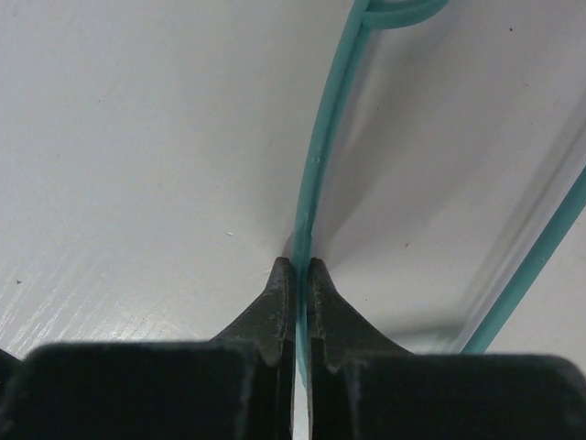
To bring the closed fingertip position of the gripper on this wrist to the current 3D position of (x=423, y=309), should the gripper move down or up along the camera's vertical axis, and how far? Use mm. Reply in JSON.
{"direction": "down", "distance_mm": 19}

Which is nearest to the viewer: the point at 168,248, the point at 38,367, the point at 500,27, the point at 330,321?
the point at 38,367

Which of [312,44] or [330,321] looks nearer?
[330,321]

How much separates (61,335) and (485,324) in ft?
0.567

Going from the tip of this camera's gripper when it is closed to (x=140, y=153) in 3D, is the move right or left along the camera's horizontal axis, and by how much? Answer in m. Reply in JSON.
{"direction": "left", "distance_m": 0.059}

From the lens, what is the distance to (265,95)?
137mm

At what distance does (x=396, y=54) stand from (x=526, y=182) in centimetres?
6.6

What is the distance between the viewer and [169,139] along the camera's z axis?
14.2cm

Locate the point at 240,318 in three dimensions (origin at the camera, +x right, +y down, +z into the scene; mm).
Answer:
(-12, 22, 90)

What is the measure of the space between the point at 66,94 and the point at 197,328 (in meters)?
0.099

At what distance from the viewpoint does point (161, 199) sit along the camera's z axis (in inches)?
5.82

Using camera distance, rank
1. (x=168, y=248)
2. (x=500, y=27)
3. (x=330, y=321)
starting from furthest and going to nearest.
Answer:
1. (x=168, y=248)
2. (x=500, y=27)
3. (x=330, y=321)

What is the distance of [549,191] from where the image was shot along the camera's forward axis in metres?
0.141

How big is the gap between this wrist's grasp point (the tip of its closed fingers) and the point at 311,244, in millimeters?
8

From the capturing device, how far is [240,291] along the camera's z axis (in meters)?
0.156

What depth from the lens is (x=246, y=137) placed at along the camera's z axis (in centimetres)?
14.1

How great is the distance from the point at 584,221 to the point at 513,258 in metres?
0.029

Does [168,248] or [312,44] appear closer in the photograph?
[312,44]

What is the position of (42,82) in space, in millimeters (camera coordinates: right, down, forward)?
(-87, -48, 139)

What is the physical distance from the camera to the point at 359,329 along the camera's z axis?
0.082m

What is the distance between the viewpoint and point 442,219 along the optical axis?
0.478ft

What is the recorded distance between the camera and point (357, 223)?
5.80 inches

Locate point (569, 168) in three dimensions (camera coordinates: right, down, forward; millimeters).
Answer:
(101, -19, 139)

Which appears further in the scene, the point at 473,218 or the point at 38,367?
the point at 473,218

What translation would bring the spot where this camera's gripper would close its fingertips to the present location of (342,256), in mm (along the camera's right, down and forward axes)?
(15, -3, 1)

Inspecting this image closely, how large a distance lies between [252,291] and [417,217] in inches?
2.74

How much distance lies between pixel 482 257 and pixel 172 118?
126mm
